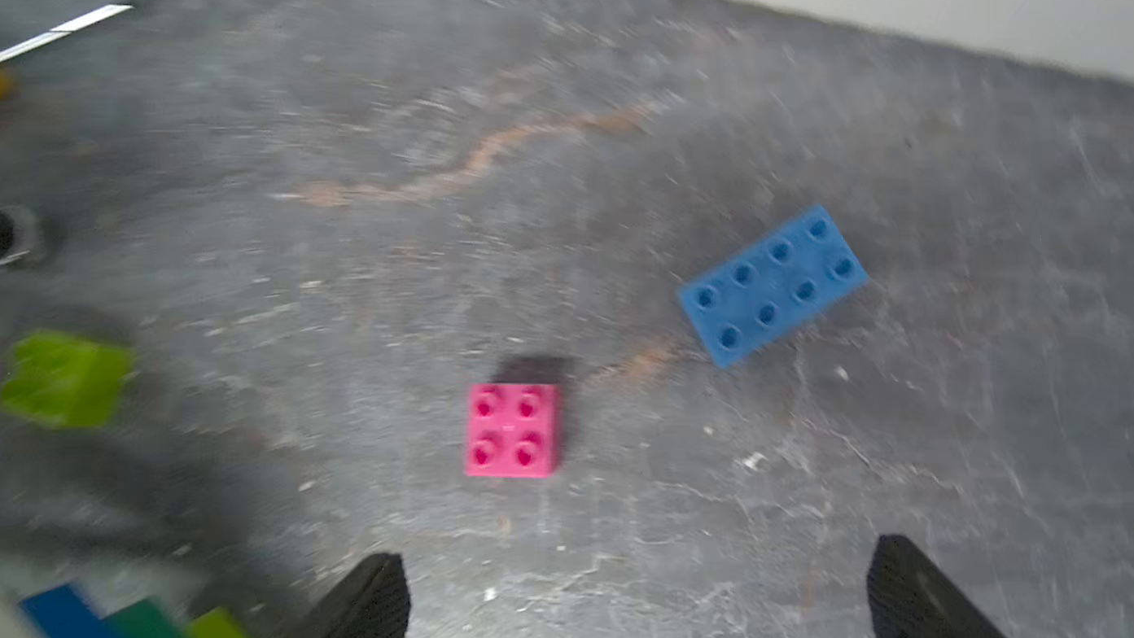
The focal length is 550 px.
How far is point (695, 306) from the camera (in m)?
0.20
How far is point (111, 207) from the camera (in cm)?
26.0
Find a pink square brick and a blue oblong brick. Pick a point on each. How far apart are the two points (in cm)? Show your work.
Pink square brick: at (513, 429), depth ≈ 20.4 cm
Blue oblong brick: at (773, 285), depth ≈ 20.5 cm
Difference across the image ≈ 10.9 cm
Depth difference = 20.5 - 20.4 = 0.1 cm
Straight-line distance = √(difference across the image² + depth difference²) = √(10.9² + 0.1²) = 10.9 cm
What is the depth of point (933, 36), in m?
0.23
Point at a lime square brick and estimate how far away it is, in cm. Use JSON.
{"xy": [65, 376], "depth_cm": 22.7}
